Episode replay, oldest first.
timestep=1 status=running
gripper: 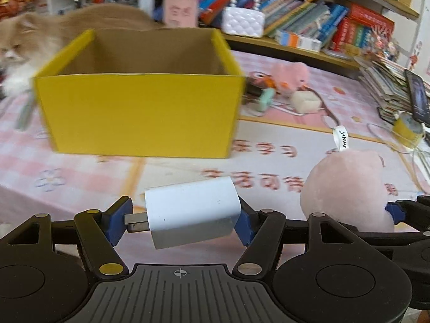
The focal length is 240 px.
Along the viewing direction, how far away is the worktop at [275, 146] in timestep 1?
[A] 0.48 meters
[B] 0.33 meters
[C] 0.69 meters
B
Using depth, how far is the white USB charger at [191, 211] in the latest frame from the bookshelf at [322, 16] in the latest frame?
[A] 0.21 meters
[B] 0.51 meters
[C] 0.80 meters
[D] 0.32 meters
C
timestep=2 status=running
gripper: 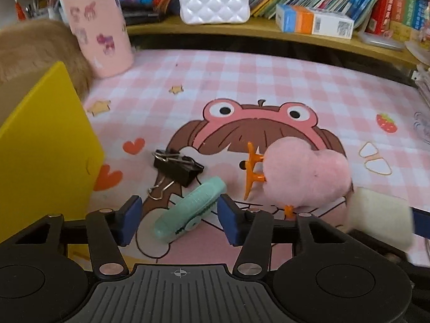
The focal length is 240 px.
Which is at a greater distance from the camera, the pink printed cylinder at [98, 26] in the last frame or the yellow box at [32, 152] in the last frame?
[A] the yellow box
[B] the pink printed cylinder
B
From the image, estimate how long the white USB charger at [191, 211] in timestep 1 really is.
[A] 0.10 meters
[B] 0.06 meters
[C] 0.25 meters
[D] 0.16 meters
B
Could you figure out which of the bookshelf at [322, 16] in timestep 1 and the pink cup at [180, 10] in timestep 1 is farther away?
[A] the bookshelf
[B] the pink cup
A
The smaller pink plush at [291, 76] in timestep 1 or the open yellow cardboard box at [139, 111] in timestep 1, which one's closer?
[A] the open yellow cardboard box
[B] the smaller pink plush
A
